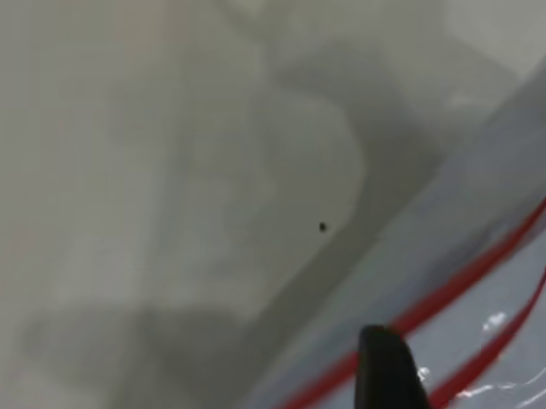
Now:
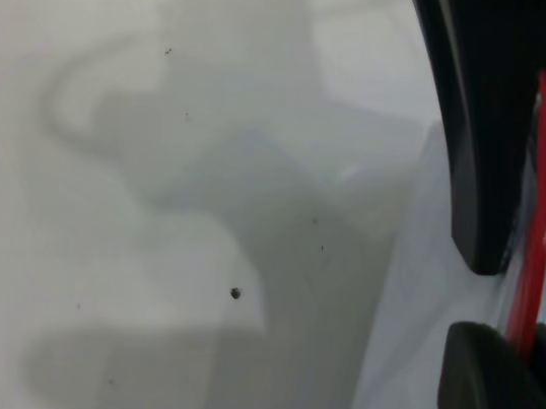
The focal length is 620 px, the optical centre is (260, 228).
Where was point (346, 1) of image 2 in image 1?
[461, 15]
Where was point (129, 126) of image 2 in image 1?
[263, 79]
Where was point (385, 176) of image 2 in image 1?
[463, 167]
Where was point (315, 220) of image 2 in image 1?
[397, 190]
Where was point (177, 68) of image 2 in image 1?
[310, 41]
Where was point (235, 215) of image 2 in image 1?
[333, 170]
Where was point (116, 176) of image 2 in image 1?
[245, 116]
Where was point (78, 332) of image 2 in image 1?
[192, 232]
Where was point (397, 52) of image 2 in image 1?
[496, 67]
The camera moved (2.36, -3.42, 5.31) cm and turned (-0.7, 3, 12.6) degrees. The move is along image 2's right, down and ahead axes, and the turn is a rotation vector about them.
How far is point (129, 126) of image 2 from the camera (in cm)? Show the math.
Same point in image 1: (263, 79)
Lens distortion: small
Without the rotation = (263, 79) rotated by (0.7, -3, -12.6) degrees = (197, 77)
Shift in x = 197 − 129 = 68 px
Pixels from centre = 197 − 260 = -63 px
Depth = (focal length × move right − pixels from centre × move ahead) ÷ shift = (620 × 2.36 − (-63) × 5.31) ÷ 68 = (1463.2 − (-334.53)) ÷ 68 = 1797.73 ÷ 68 = 26.4 cm
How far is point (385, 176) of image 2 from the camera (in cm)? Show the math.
Same point in image 1: (463, 167)
Lens distortion: small
Without the rotation = (463, 167) rotated by (0.7, -3, -12.6) degrees = (410, 122)
Shift in y = 122 − 176 = -54 px
Pixels from centre = 122 − 228 = -106 px
Depth = (focal length × move down − pixels from centre × move ahead) ÷ shift = (620 × (-3.42) − (-106) × 5.31) ÷ (-54) = (-2120.4 − (-562.86)) ÷ (-54) = -1557.54 ÷ (-54) = 28.8 cm
